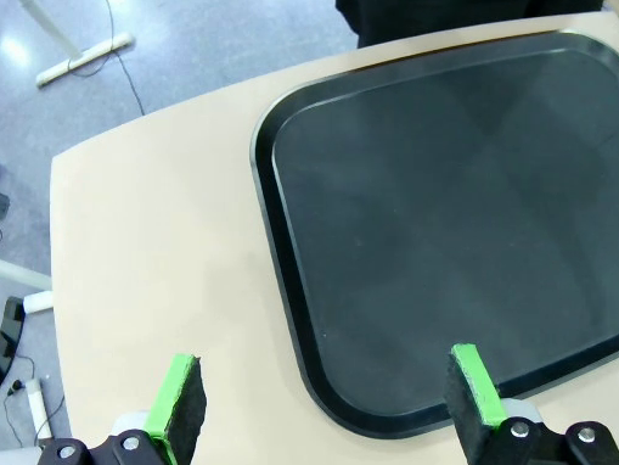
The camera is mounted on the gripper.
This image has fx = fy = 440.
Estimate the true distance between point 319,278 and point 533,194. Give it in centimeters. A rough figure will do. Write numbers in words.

seventeen centimetres

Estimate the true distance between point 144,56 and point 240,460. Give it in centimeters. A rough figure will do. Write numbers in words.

one hundred sixty centimetres

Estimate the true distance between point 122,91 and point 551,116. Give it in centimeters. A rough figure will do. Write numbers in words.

one hundred fifty-three centimetres

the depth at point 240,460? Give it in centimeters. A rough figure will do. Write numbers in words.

twenty-seven centimetres

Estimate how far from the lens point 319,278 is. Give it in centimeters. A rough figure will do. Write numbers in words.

thirty centimetres

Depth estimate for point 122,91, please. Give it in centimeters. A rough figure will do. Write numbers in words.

one hundred forty-eight centimetres

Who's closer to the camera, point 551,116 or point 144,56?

point 551,116

